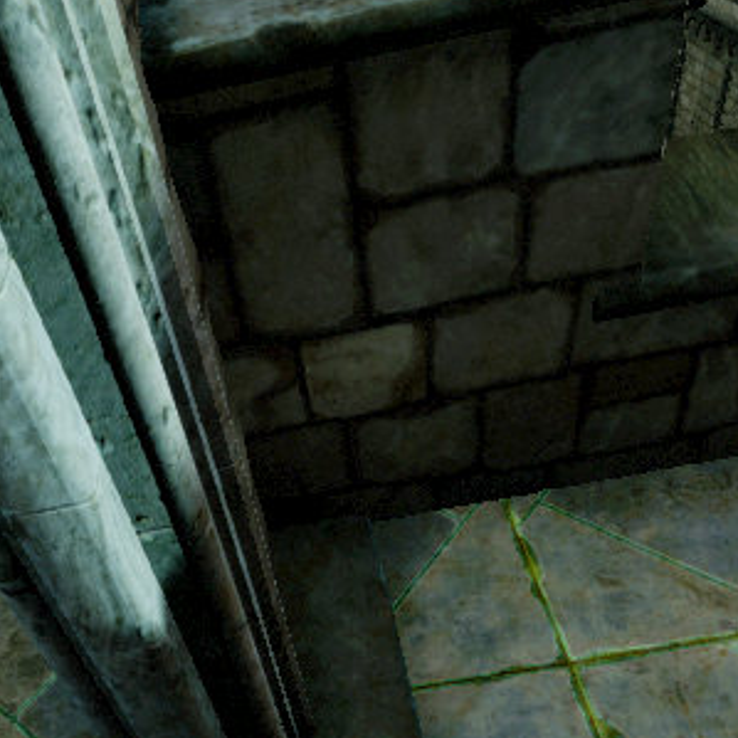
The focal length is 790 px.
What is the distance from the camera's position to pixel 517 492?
284 centimetres

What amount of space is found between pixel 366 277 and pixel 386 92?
475mm

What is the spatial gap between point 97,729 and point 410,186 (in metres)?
1.51

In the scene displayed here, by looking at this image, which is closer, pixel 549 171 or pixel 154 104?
pixel 154 104

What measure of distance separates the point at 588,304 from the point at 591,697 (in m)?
1.12

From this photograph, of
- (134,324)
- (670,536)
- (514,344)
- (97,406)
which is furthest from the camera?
(670,536)

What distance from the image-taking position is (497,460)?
2.72m

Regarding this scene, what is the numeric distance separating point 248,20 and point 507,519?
175 cm

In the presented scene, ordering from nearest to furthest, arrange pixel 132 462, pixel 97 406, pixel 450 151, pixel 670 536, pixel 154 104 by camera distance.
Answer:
pixel 97 406, pixel 132 462, pixel 154 104, pixel 450 151, pixel 670 536

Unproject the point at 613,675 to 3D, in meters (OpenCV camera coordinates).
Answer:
(0.69, 0.89, 2.27)

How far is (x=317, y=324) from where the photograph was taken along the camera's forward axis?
226 centimetres

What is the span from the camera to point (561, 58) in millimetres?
1984

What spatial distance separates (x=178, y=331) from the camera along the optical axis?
4.10ft

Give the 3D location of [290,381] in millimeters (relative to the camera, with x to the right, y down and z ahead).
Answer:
(-245, 47, 2353)

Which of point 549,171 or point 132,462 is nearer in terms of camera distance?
point 132,462

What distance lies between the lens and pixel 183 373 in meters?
1.27

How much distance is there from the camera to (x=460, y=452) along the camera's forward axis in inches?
105

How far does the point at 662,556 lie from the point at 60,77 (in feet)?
7.61

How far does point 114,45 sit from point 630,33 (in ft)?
4.48

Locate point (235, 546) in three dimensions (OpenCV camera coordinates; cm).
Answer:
(-27, 35, 150)

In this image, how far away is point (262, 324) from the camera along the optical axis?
7.36 feet

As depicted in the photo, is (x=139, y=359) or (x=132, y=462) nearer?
(x=139, y=359)

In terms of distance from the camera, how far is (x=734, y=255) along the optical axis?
2449 millimetres
